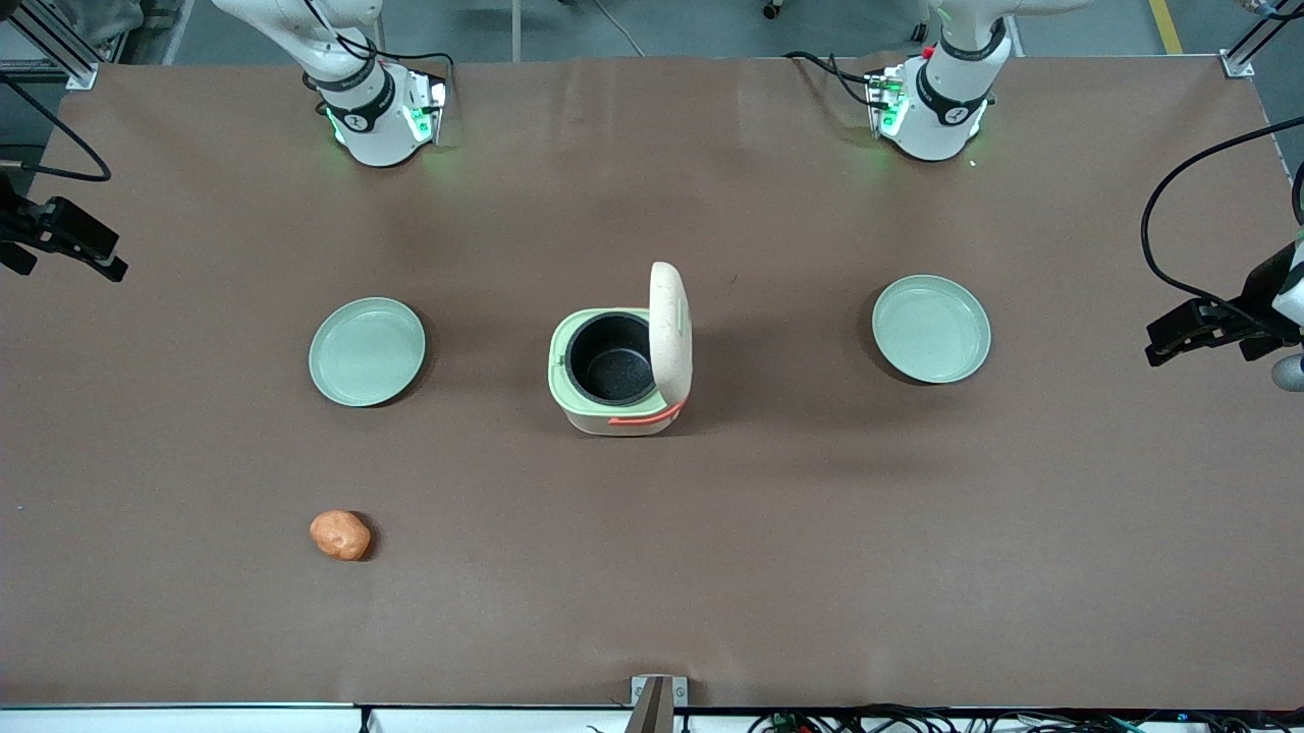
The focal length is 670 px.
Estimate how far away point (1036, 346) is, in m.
1.139
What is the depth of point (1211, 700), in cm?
94.0
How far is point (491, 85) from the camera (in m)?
1.355
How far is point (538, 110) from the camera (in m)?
1.337
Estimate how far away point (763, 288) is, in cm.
118.5
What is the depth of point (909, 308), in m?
1.159
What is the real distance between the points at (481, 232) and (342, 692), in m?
0.777
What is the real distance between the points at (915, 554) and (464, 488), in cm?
70.9
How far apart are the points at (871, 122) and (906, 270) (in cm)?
32.2
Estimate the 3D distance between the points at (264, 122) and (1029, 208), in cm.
148.3
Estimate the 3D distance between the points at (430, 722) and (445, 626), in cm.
12.9
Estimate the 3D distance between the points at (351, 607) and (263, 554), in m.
0.171
